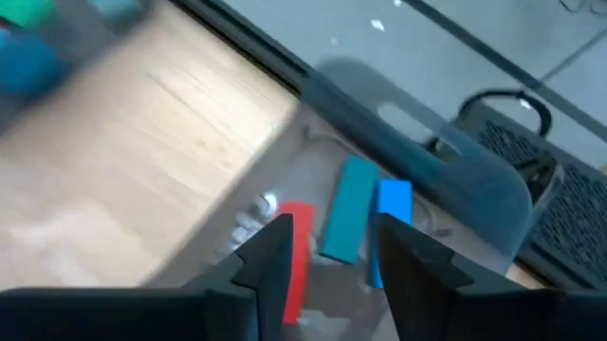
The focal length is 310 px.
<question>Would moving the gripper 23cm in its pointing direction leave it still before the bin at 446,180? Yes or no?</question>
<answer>No</answer>
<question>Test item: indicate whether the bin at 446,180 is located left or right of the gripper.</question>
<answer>Right</answer>
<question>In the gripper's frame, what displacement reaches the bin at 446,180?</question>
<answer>Right by 8.4cm, down by 2.1cm and forward by 9.4cm</answer>
